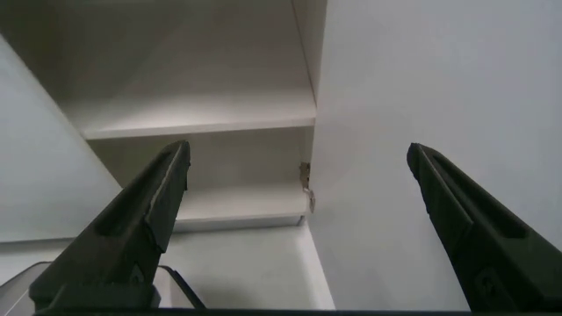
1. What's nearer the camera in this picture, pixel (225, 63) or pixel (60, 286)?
pixel (60, 286)
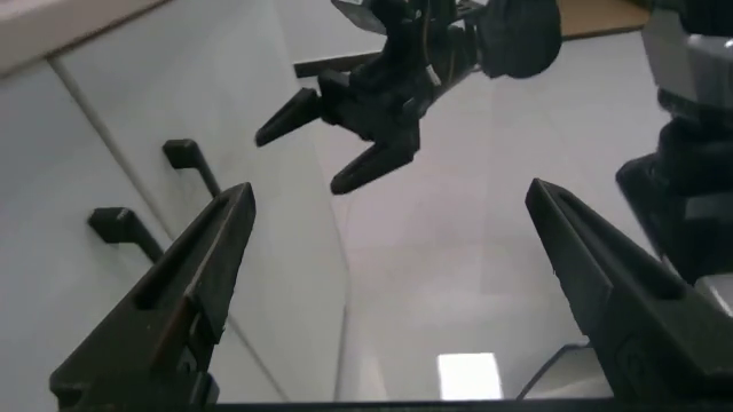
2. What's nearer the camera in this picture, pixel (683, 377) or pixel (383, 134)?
pixel (683, 377)
